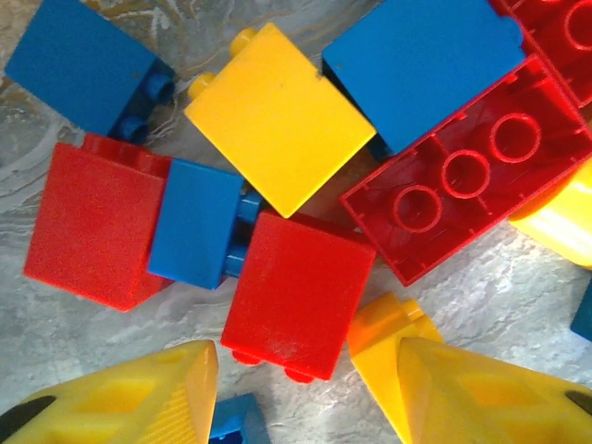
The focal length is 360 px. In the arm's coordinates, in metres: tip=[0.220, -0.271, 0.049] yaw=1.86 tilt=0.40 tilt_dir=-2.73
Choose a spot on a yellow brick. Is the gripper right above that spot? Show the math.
Yellow brick: at (272, 115)
Going straight down, the gripper lands at: (306, 354)
Gap right in the picture ≈ -0.008 m
Gap up in the picture ≈ 0.062 m
Picture right, in the arm's axes = (cos(yaw), sin(yaw)) = (cos(1.86), sin(1.86)) = (-0.285, 0.958)
Picture up, in the arm's axes = (-sin(yaw), cos(yaw)) = (-0.958, -0.285)
Move = gap right × picture right + gap up × picture up = -0.008 × (-0.285, 0.958) + 0.062 × (-0.958, -0.285) = (-0.057, -0.025) m
New position = tip + move = (0.220, -0.271) + (-0.057, -0.025) = (0.163, -0.296) m
Distance to move = √((-0.057)² + (-0.025)²) = 0.062 m
Lined up (within 0.02 m)? 0.062 ≥ 0.02, so no
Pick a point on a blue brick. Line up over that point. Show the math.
Blue brick: at (72, 59)
Going straight down, the gripper lands at: (306, 354)
Gap right in the picture ≈ -0.071 m
Gap up in the picture ≈ 0.084 m
Picture right, in the arm's axes = (cos(yaw), sin(yaw)) = (cos(1.86), sin(1.86)) = (-0.285, 0.958)
Picture up, in the arm's axes = (-sin(yaw), cos(yaw)) = (-0.958, -0.285)
Move = gap right × picture right + gap up × picture up = -0.071 × (-0.285, 0.958) + 0.084 × (-0.958, -0.285) = (-0.060, -0.092) m
New position = tip + move = (0.220, -0.271) + (-0.060, -0.092) = (0.160, -0.363) m
Distance to move = √((-0.060)² + (-0.092)²) = 0.110 m
Already lined up (within 0.02 m)? 0.110 ≥ 0.02, so no
